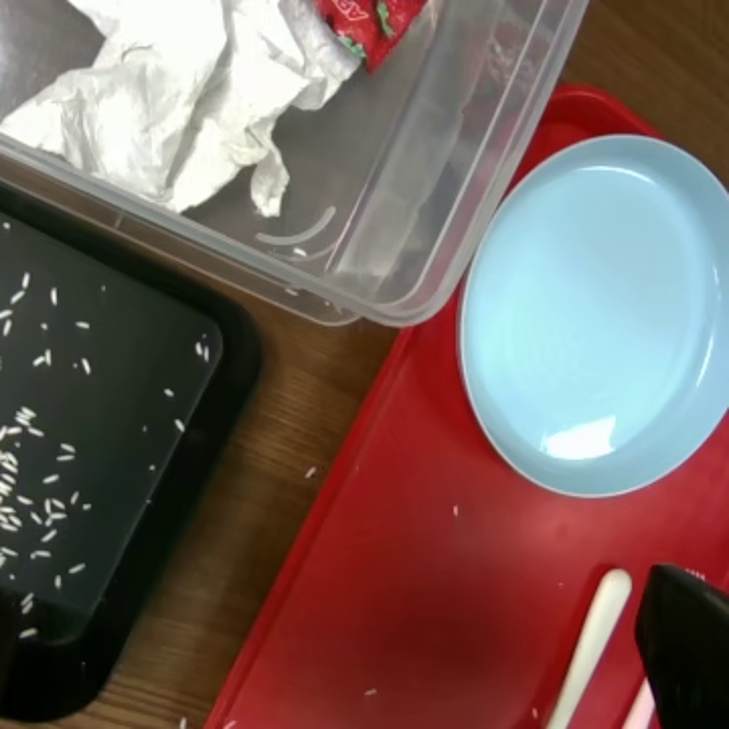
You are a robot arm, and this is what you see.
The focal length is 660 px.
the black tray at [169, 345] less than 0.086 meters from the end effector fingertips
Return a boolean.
False
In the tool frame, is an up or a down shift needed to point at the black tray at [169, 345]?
The gripper should go down.
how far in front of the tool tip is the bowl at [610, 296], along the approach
The bowl: 0.264 meters.
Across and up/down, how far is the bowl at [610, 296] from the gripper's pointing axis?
You'd move 0.154 meters right and 0.049 meters down.
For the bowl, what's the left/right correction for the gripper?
Close to 0.154 meters right.
